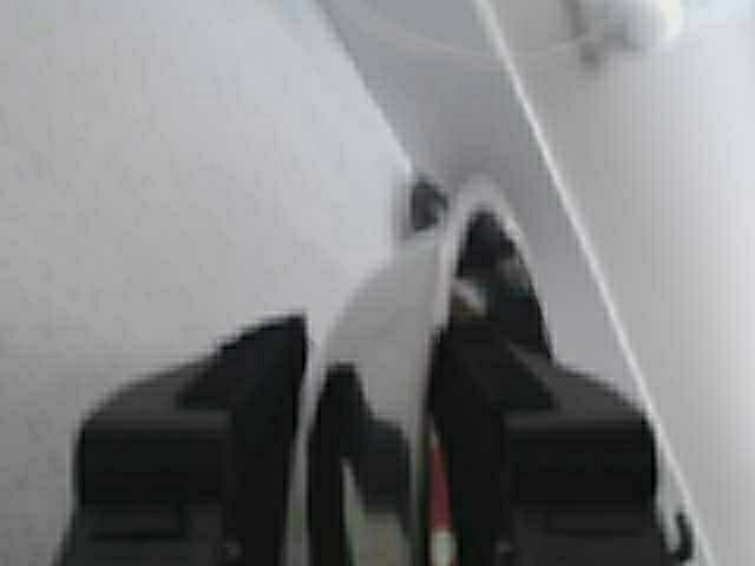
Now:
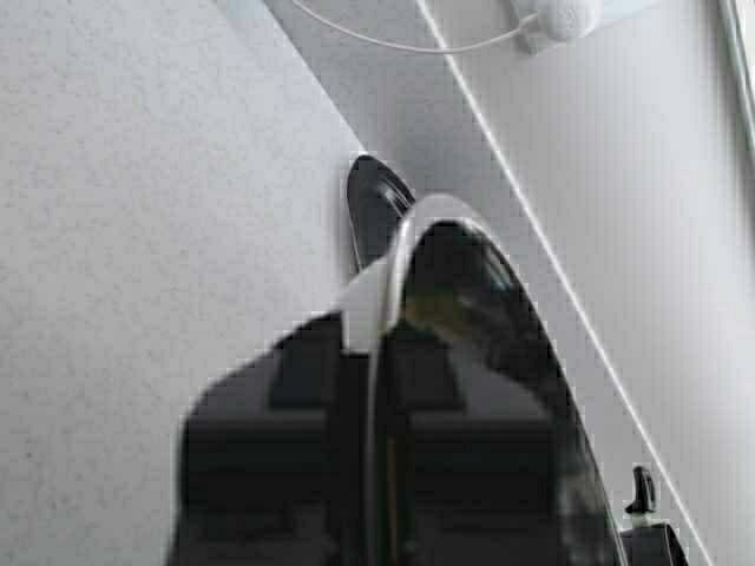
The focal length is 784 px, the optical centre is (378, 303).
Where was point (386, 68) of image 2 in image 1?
[444, 81]
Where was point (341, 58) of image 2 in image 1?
[397, 69]
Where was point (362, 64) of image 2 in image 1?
[419, 76]
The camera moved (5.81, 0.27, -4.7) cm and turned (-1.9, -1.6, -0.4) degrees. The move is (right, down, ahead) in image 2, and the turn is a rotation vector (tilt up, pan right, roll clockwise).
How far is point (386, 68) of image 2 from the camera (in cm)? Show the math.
In image 1: (444, 81)
Lens distortion: small
With the camera's turn undone = (444, 81) rotated by (1.9, 1.6, 0.4) degrees = (469, 53)
Disparity in x = 469 - 386 = 83 px
Pixels from centre = 469 - 378 = 91 px
Depth = (focal length × move right - pixels from centre × move ahead) / disparity = (784 × 5.81 - 91 × (-4.7)) / 83 = (4555.04 - (-427.7)) / 83 = 4982.74 / 83 = 60.0 cm
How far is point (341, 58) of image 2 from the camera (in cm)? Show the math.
In image 1: (397, 69)
Lens distortion: small
With the camera's turn undone = (397, 69) rotated by (1.9, 1.6, 0.4) degrees = (421, 40)
Disparity in x = 421 - 341 = 80 px
Pixels from centre = 421 - 378 = 43 px
Depth = (focal length × move right - pixels from centre × move ahead) / disparity = (784 × 5.81 - 43 × (-4.7)) / 80 = (4555.04 - (-202.1)) / 80 = 4757.14 / 80 = 59.5 cm
